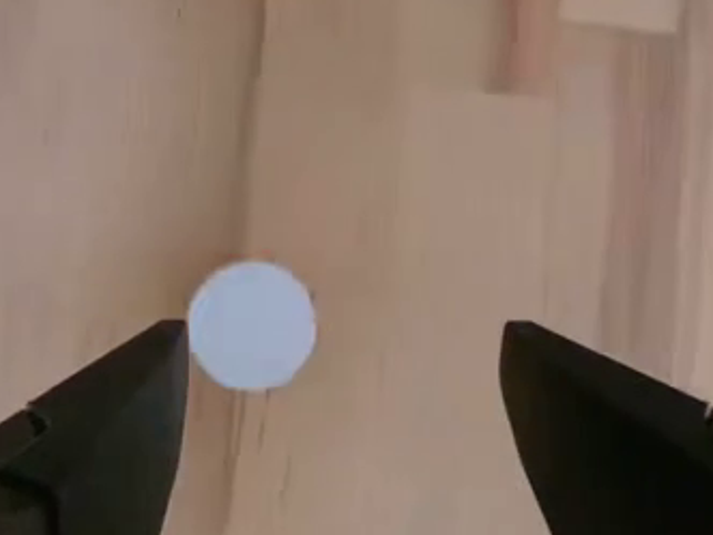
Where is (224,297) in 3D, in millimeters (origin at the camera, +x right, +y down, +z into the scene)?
(-28, 6, 143)

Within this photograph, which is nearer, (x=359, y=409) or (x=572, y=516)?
(x=572, y=516)

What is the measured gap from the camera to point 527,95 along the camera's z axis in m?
0.22

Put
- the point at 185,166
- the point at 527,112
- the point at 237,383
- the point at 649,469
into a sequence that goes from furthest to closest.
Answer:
the point at 527,112 > the point at 185,166 > the point at 237,383 > the point at 649,469

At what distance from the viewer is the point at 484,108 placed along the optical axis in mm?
218

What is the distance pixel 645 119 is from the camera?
231 millimetres

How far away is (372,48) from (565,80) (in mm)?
63

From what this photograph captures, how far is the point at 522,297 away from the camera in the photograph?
0.22 m

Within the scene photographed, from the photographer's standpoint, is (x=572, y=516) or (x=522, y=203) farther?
(x=522, y=203)

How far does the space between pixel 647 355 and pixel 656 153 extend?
65 mm

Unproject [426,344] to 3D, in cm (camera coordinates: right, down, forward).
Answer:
(2.0, 2.3, 21.6)

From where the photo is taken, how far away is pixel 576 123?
22.5cm

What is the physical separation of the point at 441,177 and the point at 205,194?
0.235 feet

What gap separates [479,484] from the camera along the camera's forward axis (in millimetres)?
222

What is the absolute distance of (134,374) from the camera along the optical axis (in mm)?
82

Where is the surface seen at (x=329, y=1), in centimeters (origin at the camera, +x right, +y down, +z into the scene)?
(-0.8, -8.0, 20.5)

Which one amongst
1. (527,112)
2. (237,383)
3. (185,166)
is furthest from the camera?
(527,112)

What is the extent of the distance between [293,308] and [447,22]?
116mm

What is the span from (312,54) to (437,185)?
0.06 m

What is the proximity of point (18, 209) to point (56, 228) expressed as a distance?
12 mm

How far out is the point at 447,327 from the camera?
21.7cm

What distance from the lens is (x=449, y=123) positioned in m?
0.21
